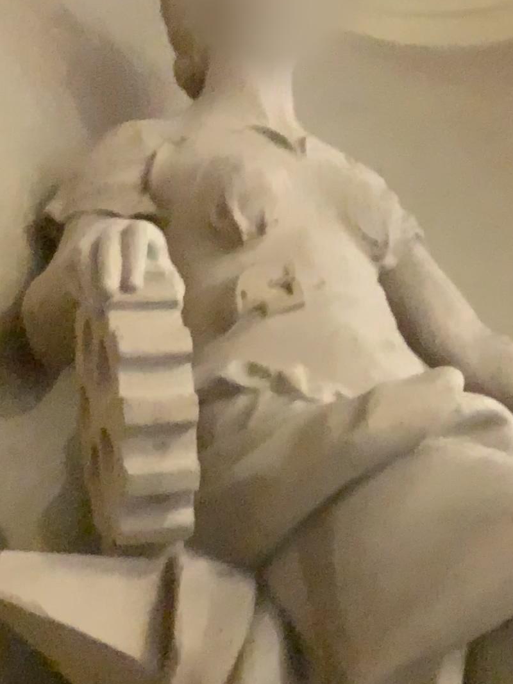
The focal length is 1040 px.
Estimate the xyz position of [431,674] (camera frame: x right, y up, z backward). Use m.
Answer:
(0.24, -0.46, -1.40)

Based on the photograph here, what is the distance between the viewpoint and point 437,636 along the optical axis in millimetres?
1383

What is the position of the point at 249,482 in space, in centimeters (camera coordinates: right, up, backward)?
(-1, -23, -169)

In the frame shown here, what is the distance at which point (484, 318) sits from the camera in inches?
143

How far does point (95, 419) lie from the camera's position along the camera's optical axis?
69.2 inches

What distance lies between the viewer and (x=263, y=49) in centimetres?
269

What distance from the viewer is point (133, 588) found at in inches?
63.6

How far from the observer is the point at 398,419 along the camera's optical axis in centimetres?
163

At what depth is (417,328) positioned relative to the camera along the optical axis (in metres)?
2.62

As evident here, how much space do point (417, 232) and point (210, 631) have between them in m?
1.84

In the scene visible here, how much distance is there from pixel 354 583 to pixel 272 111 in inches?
57.1

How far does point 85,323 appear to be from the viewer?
1.73 meters

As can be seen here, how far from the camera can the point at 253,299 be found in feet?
7.30

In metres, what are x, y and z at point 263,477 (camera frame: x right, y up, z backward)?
(0.01, -0.22, -1.67)
